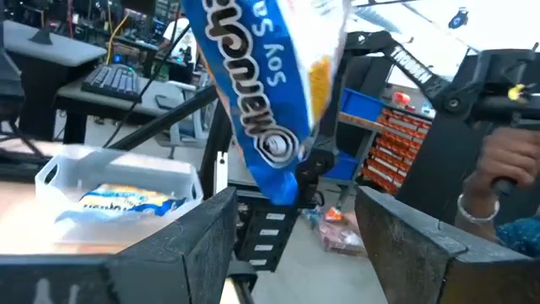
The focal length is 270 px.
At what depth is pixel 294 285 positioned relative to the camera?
64.06 inches

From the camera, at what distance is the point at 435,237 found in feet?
0.213

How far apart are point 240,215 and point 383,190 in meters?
3.305

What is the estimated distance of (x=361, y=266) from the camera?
6.781 ft

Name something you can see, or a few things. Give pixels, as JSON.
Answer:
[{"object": "blue packet", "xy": [270, 84]}, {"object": "clear bin", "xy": [118, 172]}]

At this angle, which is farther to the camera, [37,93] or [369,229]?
[37,93]

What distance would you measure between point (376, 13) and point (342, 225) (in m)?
3.656

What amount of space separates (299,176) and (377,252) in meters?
0.580

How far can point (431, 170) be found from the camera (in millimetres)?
2212

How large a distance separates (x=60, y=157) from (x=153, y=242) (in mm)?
408

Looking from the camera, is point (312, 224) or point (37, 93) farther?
point (312, 224)

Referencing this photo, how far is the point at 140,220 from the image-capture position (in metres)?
0.371

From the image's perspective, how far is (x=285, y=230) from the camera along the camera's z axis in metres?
0.657

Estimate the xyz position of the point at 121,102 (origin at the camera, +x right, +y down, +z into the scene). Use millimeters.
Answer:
(-437, -150, 786)

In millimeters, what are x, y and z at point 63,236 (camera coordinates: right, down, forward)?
(-263, 104, 341)

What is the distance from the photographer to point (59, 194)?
320mm

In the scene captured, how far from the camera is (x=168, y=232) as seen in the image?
68mm

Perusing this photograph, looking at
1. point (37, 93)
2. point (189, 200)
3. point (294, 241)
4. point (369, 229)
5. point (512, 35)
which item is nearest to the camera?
point (369, 229)
